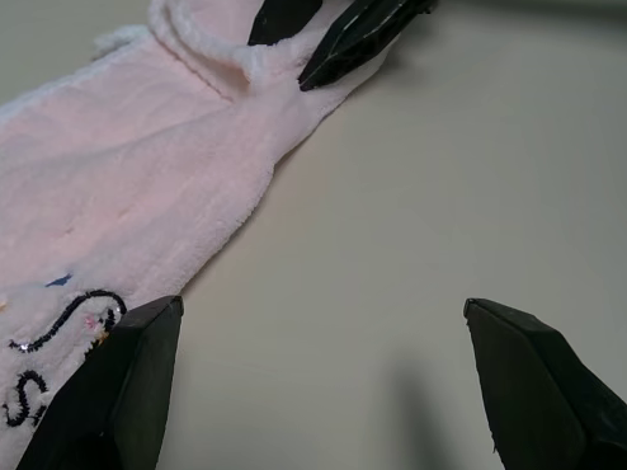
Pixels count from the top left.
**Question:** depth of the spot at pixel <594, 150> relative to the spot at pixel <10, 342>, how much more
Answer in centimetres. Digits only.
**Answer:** 11.4

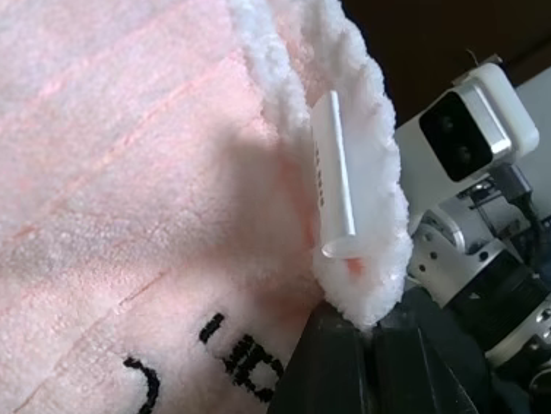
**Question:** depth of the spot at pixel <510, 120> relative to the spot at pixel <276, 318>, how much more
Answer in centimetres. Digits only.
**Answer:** 16.6

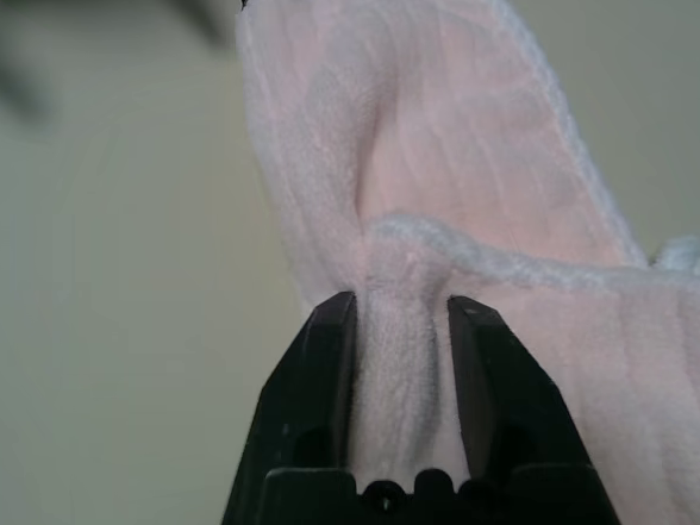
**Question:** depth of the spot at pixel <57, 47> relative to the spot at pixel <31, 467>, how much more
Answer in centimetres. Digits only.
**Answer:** 7.4

